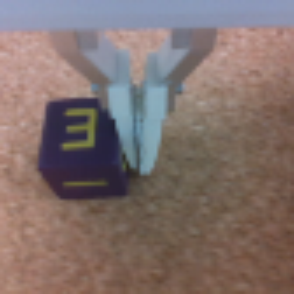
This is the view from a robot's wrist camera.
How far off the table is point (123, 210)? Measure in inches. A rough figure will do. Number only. 0
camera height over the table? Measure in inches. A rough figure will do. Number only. 7
